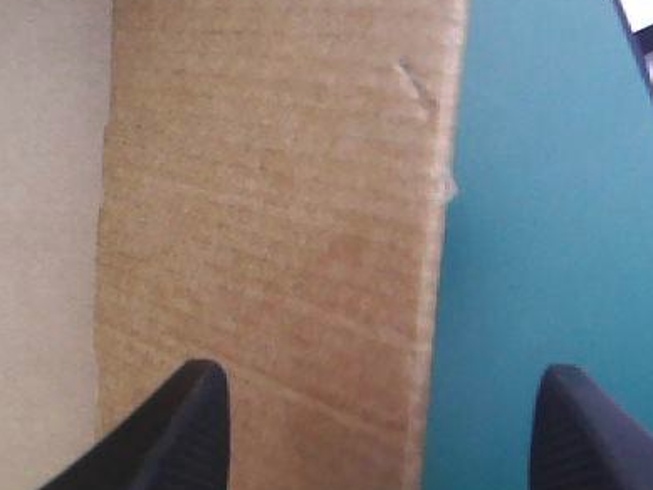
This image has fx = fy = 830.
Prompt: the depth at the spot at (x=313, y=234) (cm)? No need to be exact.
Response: ~14cm

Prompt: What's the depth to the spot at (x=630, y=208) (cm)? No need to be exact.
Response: ~20cm

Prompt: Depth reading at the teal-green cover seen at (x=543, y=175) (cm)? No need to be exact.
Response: ~20cm

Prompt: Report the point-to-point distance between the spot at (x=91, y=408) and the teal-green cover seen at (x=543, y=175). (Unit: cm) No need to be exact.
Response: ~15cm

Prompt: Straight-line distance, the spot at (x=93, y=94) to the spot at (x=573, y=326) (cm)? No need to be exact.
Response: ~14cm

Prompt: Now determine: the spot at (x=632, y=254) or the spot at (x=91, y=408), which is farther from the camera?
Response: the spot at (x=91, y=408)

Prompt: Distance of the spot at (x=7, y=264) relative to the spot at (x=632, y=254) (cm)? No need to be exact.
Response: ~17cm

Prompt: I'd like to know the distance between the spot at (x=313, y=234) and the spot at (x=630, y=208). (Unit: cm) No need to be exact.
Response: ~10cm

